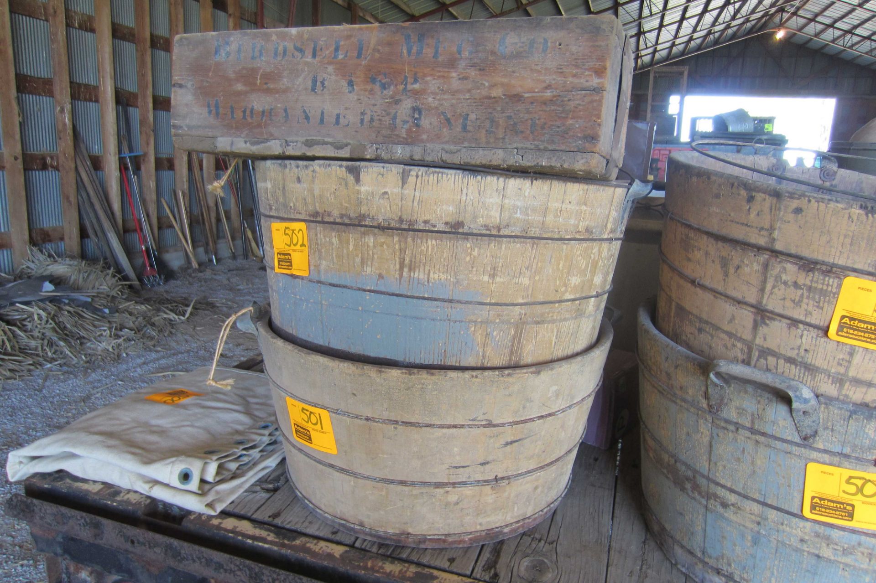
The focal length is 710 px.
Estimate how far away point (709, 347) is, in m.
0.897
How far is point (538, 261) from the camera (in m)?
0.846
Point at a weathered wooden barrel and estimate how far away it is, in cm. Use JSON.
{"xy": [440, 263], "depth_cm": 83.2}
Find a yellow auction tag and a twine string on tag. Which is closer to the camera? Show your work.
Yellow auction tag: pixel (311, 426), depth ~ 93.0 cm
Twine string on tag: pixel (219, 350), depth ~ 107.3 cm
Depths: 93.0 < 107.3
Closer: yellow auction tag
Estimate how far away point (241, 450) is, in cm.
110.8
